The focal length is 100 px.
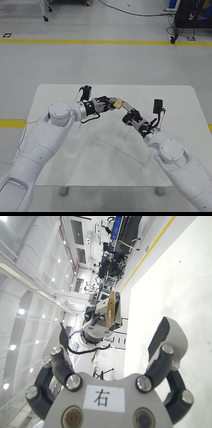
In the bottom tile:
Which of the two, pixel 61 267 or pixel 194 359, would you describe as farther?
pixel 61 267

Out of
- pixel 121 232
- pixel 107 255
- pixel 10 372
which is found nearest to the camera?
pixel 121 232

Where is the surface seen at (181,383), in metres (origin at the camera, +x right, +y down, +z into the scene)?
(0.053, 0.043, 0.065)

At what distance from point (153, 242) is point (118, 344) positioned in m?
2.242

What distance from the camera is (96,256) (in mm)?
4965

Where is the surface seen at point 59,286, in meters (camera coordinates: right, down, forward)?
(-2.446, -1.887, 4.995)

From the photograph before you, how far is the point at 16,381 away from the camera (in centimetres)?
316.1

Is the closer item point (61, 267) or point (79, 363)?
point (79, 363)

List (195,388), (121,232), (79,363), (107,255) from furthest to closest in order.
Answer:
(107,255)
(121,232)
(79,363)
(195,388)

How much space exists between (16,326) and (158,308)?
4106mm

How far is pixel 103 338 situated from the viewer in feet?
0.946

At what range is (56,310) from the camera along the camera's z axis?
5.363m

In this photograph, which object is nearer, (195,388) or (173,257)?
(195,388)

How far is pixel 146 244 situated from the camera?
2.147m

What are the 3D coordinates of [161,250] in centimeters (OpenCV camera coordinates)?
(94.7, -122.0, 152.5)

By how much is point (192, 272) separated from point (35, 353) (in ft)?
17.102

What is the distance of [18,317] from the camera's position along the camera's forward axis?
3008mm

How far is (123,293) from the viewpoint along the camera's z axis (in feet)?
11.832

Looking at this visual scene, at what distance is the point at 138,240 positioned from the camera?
2.775 meters

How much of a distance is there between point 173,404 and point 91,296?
485.1cm

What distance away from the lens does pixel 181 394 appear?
0.057m

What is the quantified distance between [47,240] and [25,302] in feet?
8.242

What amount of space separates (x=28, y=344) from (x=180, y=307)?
4.703 metres
